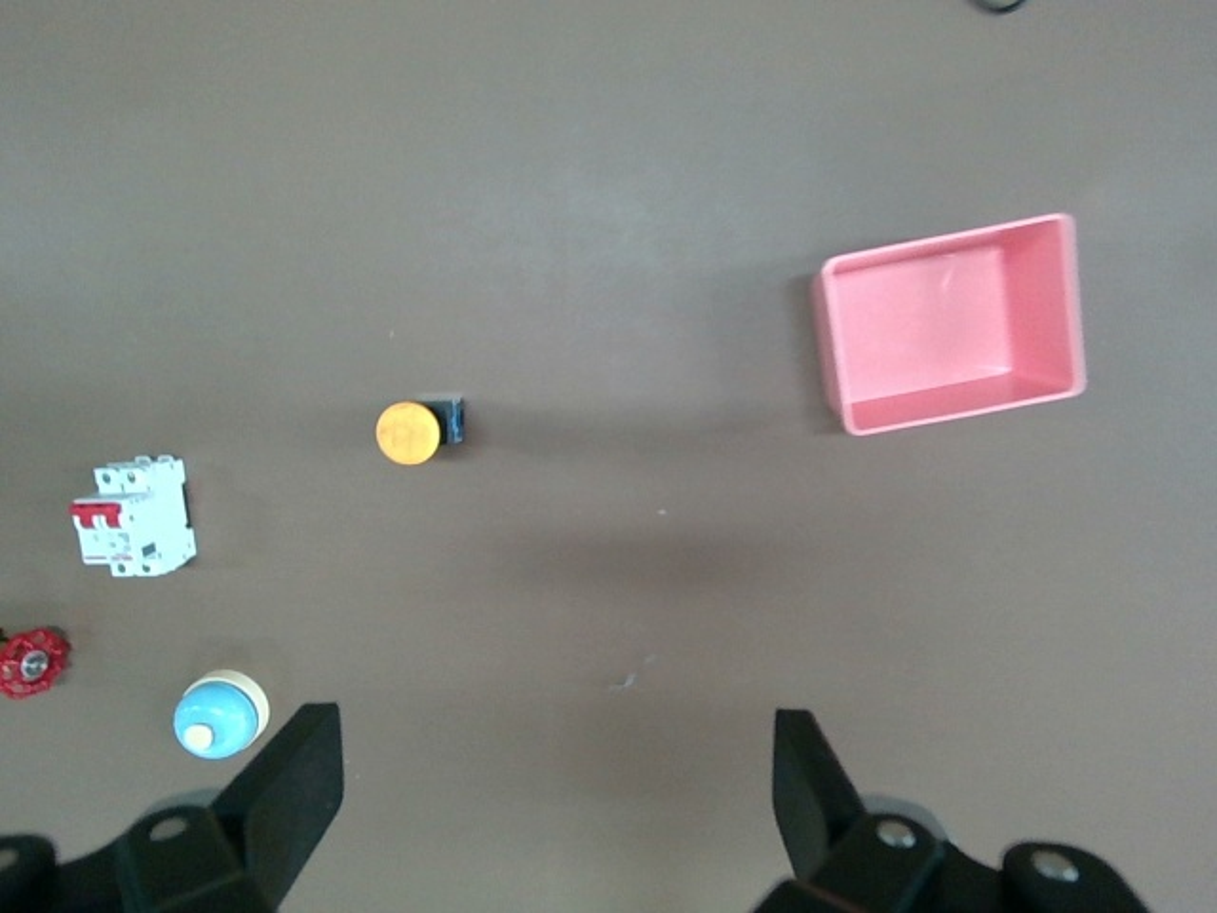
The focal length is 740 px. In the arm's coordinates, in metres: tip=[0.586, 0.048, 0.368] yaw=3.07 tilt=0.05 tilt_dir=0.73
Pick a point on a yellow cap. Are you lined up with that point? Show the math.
Yellow cap: pixel (407, 428)
Spot straight below the gripper: (612, 462)
Error right in the image: about -0.123 m
Error up in the image: about 0.035 m
Image right, in the arm's axes = (cos(yaw), sin(yaw)) = (cos(3.07), sin(3.07)) = (-0.997, 0.072)
Image up, in the arm's axes = (-sin(yaw), cos(yaw)) = (-0.072, -0.997)
Move = error right * image right + error up * image up = -0.123 * (-0.997, 0.072) + 0.035 * (-0.072, -0.997) = (0.120, -0.044) m
Target = tip + move = (0.586, 0.048) + (0.120, -0.044) = (0.706, 0.004) m
Length of the move = sqrt(0.120^2 + (-0.044)^2) = 0.128 m
Lined up (within 0.02 m)? 0.128 >= 0.02, so no
